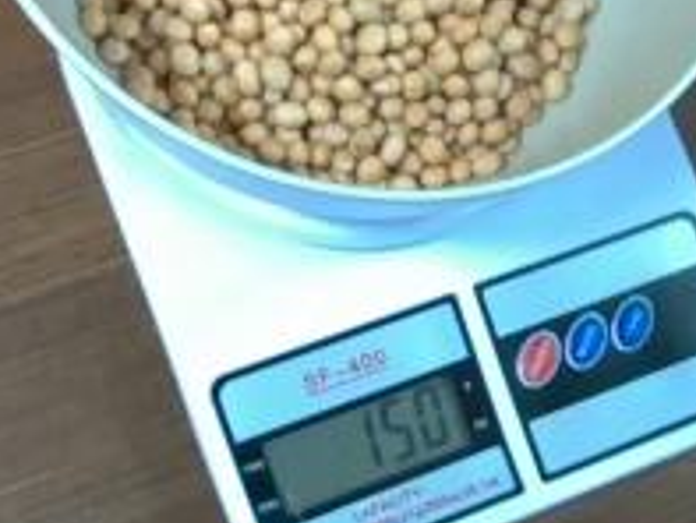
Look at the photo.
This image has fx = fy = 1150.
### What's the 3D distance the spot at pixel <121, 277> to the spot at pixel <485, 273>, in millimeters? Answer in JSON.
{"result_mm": 97}

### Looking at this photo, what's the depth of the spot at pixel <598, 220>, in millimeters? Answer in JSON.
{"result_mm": 310}

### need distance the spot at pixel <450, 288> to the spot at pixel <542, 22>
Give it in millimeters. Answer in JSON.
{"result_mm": 71}

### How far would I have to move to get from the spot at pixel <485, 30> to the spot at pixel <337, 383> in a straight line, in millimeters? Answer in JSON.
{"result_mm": 94}

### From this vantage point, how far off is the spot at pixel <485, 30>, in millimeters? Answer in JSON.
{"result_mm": 281}

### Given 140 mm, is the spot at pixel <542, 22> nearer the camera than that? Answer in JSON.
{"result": false}

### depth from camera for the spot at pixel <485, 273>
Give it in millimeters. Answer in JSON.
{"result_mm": 302}

